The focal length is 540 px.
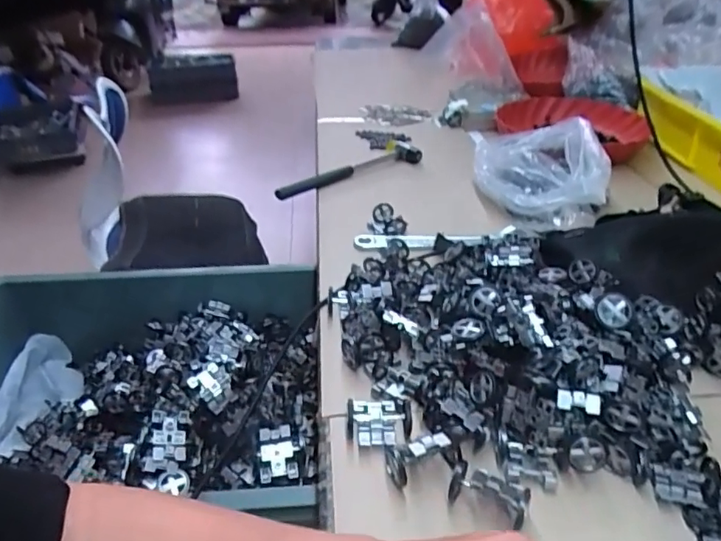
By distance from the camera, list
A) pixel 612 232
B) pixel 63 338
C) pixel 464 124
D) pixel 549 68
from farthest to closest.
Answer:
pixel 549 68
pixel 464 124
pixel 63 338
pixel 612 232

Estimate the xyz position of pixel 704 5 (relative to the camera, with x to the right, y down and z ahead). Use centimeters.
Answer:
(64.5, -49.8, 100.8)

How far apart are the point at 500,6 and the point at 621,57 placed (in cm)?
39.1

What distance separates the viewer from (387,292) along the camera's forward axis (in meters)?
0.502

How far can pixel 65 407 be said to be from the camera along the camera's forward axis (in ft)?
2.215

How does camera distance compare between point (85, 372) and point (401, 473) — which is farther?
point (85, 372)

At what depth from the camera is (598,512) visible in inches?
14.63

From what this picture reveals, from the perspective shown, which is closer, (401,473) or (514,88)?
(401,473)

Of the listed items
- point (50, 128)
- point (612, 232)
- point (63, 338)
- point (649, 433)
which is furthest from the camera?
point (50, 128)

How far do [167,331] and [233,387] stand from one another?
220 mm

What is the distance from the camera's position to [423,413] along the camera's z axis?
0.431 meters

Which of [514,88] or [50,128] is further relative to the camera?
[50,128]

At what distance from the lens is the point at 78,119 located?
254.2 cm

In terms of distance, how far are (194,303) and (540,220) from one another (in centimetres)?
46.7

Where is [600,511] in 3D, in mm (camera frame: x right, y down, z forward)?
(159, 160, 372)

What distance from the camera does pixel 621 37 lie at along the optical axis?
1.086 m

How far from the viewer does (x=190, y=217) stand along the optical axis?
3.736 feet

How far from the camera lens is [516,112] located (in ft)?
3.160

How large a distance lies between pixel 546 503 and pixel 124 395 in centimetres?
41.1

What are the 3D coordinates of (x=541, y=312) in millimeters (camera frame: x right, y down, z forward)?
(138, 32, 420)

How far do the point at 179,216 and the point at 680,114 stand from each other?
3.054 ft

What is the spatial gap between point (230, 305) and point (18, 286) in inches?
10.89

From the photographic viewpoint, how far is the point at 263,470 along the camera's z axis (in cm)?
49.3
